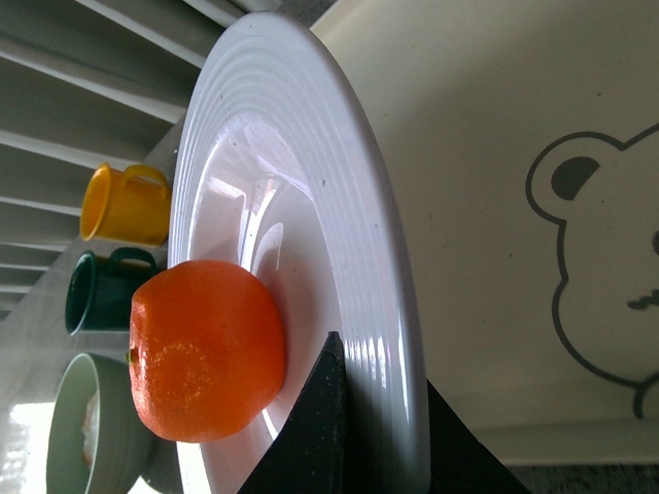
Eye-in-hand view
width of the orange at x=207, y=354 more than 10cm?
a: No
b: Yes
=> a
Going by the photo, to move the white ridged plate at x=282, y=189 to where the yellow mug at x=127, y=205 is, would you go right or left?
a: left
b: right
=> a
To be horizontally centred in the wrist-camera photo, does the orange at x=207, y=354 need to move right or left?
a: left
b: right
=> b
